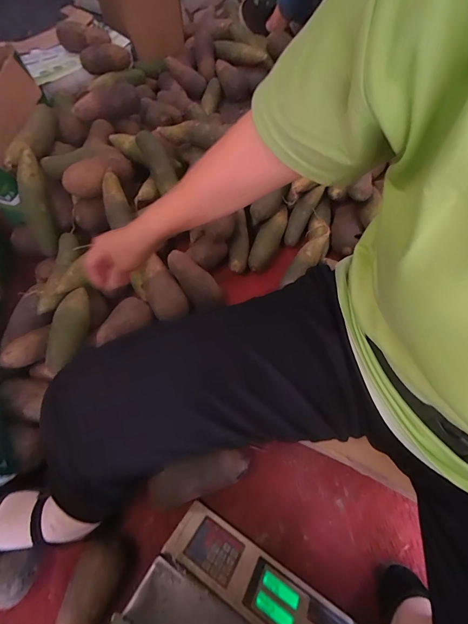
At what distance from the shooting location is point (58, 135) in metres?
0.837

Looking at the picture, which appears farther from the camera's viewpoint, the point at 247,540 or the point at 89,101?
the point at 89,101

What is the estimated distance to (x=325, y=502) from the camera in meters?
0.571

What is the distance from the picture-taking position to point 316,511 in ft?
1.854

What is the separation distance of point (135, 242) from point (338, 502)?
548mm

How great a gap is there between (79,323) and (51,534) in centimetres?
34.0

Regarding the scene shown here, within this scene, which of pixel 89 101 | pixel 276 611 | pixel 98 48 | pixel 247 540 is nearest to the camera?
pixel 276 611

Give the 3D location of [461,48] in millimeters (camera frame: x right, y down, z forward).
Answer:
(109, -127, 155)

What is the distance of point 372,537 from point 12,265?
973 millimetres

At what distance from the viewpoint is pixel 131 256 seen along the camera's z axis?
41.7 centimetres

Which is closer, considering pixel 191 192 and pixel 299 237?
pixel 191 192

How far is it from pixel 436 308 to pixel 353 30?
0.175 m

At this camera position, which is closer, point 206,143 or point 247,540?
point 247,540

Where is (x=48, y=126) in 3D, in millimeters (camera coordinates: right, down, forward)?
(-444, -443, 774)

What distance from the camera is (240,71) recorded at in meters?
1.078

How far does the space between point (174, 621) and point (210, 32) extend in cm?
153.2

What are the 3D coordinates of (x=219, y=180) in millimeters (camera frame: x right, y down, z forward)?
(-16, -148, 365)

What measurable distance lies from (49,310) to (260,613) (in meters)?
0.637

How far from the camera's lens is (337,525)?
1.832ft

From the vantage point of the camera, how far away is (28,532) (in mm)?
470

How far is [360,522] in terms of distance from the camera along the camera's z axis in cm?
56.2

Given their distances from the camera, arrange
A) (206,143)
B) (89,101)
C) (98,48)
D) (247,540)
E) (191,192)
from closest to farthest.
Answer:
1. (191,192)
2. (247,540)
3. (206,143)
4. (89,101)
5. (98,48)

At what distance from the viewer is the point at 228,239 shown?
74.5 cm
